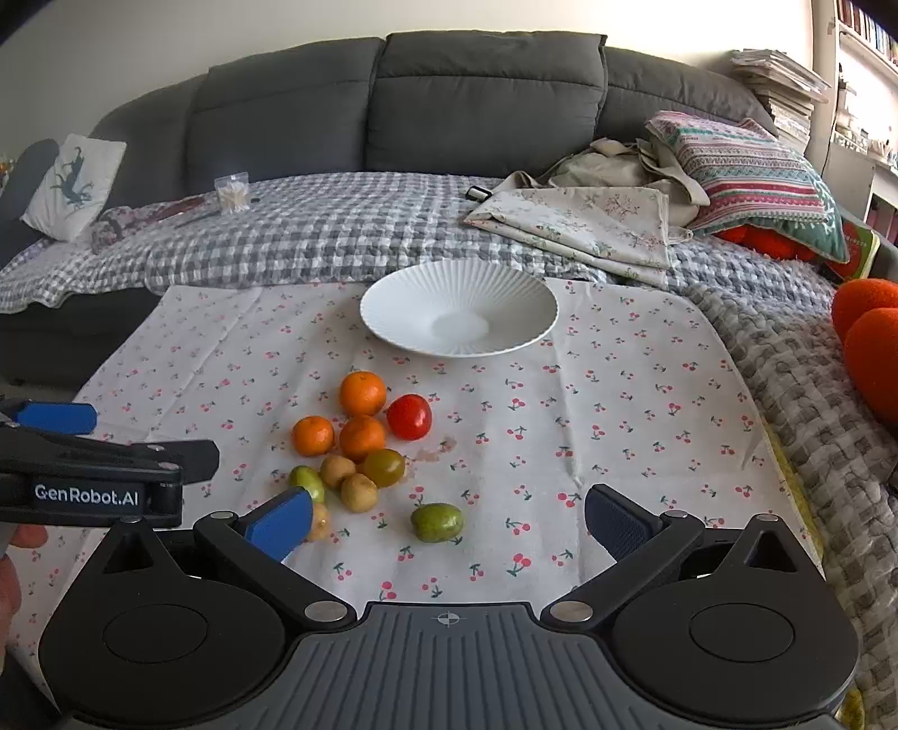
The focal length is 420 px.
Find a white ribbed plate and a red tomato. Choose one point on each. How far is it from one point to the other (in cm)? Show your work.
White ribbed plate: pixel (450, 308), depth ~ 50.3 cm
Red tomato: pixel (409, 416), depth ~ 34.1 cm
Difference across the image ~ 12.5 cm
Depth difference = 50.3 - 34.1 = 16.2 cm
Distance = sqrt(difference across the image**2 + depth difference**2) = sqrt(12.5**2 + 16.2**2) = 20.5 cm
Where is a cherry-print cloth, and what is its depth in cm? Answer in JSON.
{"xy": [631, 396], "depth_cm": 38.3}
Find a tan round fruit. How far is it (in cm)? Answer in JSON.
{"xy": [357, 490], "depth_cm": 28.3}
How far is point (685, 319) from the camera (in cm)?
45.3
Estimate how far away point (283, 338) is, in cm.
47.1
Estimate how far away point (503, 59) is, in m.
0.80
